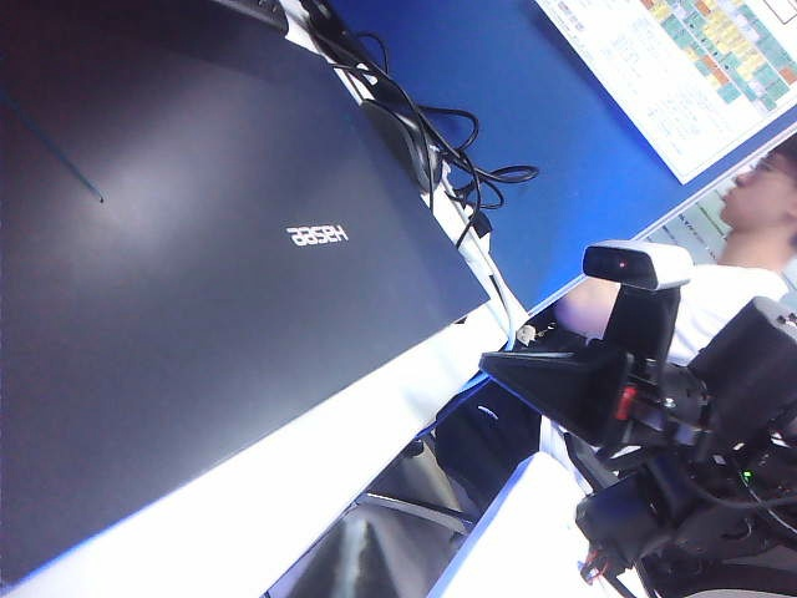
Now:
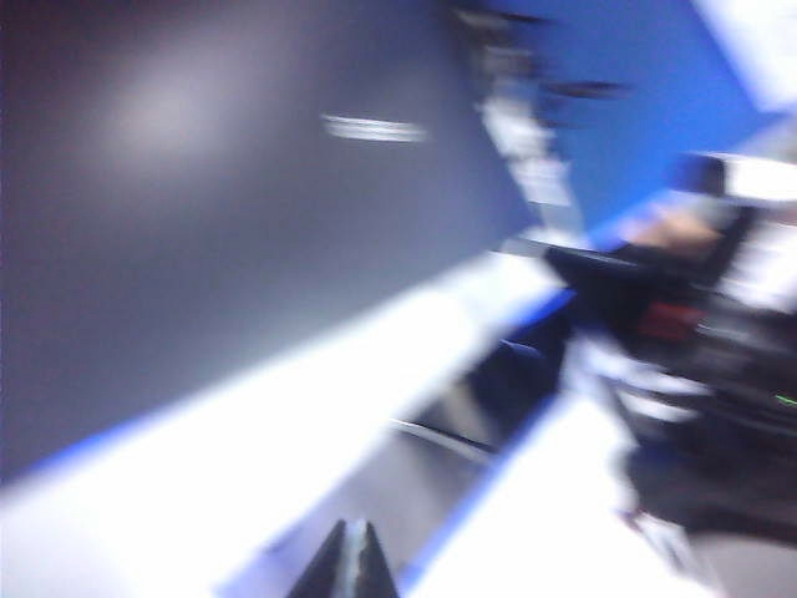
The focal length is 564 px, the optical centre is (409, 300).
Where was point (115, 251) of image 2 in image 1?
[105, 361]
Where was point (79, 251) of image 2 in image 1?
[77, 364]
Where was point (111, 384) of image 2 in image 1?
[106, 468]
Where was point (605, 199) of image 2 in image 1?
[540, 268]
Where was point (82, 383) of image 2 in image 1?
[84, 469]
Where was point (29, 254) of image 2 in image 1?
[40, 371]
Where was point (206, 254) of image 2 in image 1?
[176, 357]
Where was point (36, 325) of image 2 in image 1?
[48, 426]
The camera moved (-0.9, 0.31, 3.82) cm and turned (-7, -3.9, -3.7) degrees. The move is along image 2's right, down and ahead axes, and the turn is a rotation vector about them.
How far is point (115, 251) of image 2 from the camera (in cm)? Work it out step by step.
In image 1: (105, 361)
Lens distortion: small
Without the rotation = (105, 361) rotated by (7, 3.9, 3.7) degrees = (153, 273)
Parallax in x = 153 - 115 = 38 px
Pixels from centre = 153 - 409 = -256 px
Depth = (focal length × move right - pixels from centre × move ahead) / parallax = (564 × (-0.9) - (-256) × 3.82) / 38 = (-507.6 - (-977.92)) / 38 = 470.32 / 38 = 12.4 cm
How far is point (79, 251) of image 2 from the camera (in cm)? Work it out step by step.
In image 1: (77, 364)
Lens distortion: small
Without the rotation = (77, 364) rotated by (7, 3.9, 3.7) degrees = (127, 274)
Parallax in x = 127 - 79 = 48 px
Pixels from centre = 127 - 409 = -282 px
Depth = (focal length × move right - pixels from centre × move ahead) / parallax = (564 × (-0.9) - (-282) × 3.82) / 48 = (-507.6 - (-1077.24)) / 48 = 569.64 / 48 = 11.9 cm
